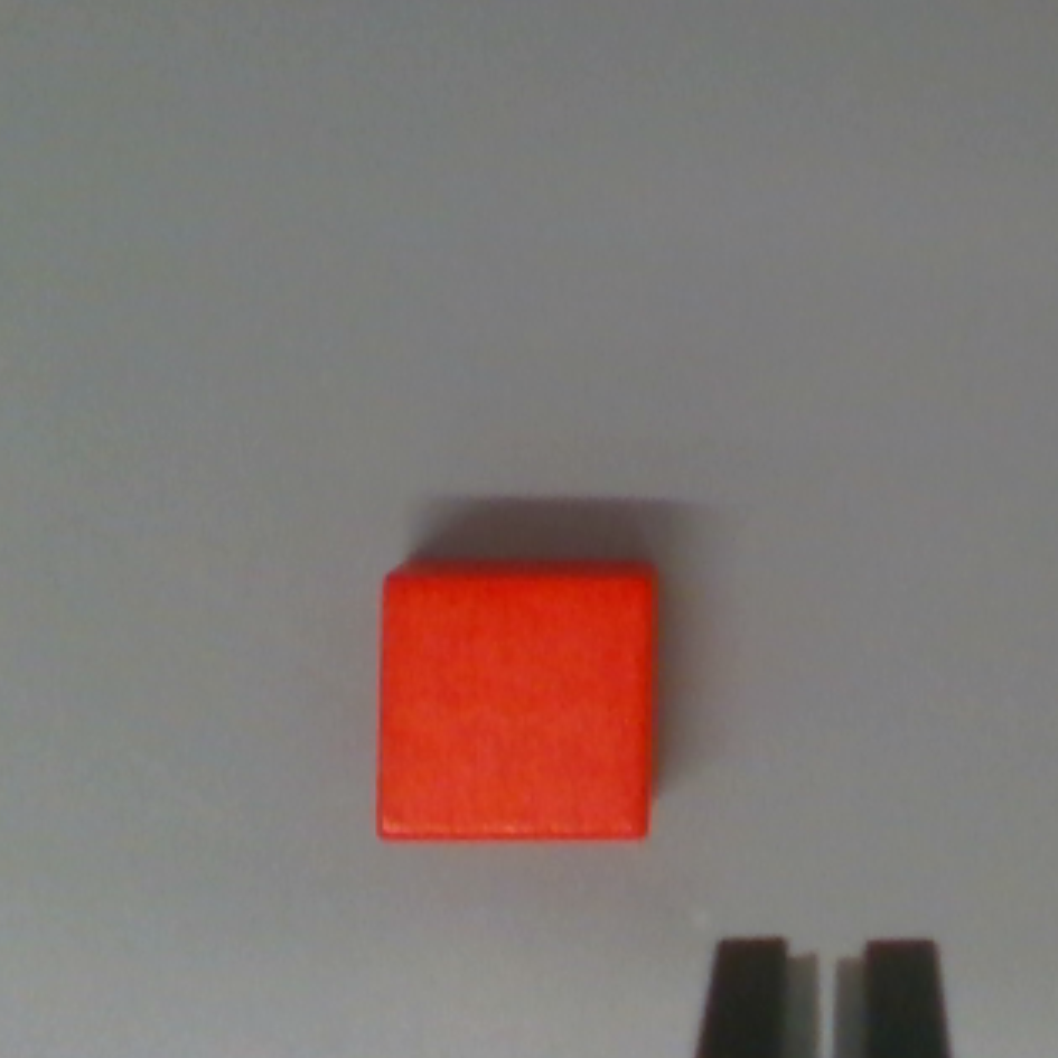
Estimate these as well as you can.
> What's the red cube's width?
45 millimeters
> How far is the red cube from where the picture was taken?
340 millimeters
